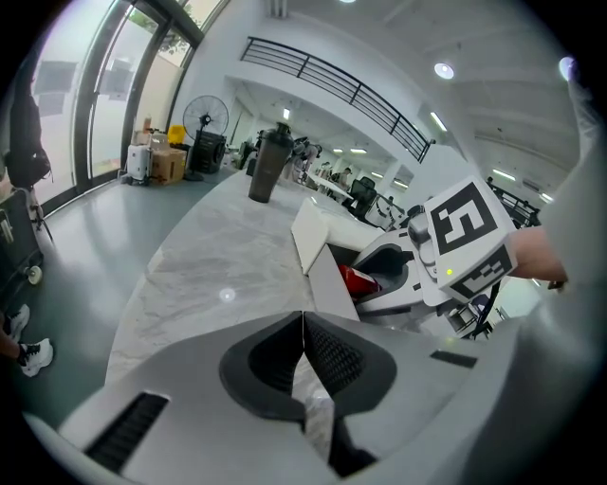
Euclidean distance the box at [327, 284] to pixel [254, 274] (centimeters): 9.6
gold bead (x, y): can't see any gold bead
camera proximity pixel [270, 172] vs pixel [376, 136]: pixel [270, 172]
